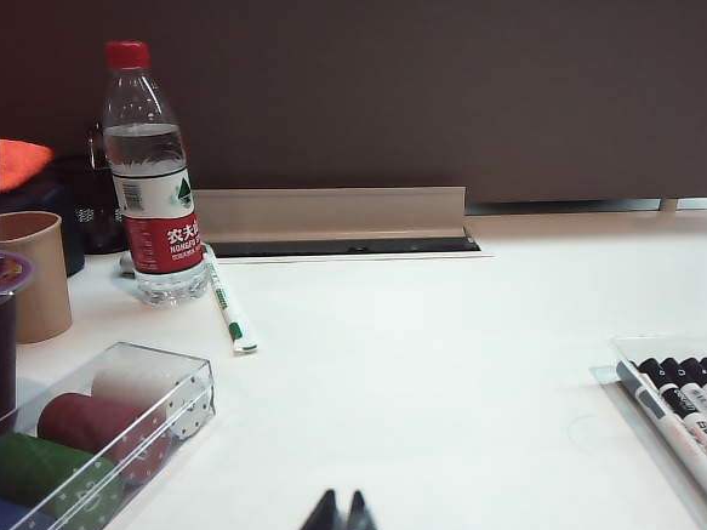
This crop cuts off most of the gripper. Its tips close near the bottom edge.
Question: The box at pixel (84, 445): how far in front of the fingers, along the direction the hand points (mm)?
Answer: Around 162mm forward.

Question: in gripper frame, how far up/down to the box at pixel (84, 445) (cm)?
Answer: It's 14.4cm down in the gripper's frame.

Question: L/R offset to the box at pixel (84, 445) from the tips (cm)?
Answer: About 16.5cm left, I think.

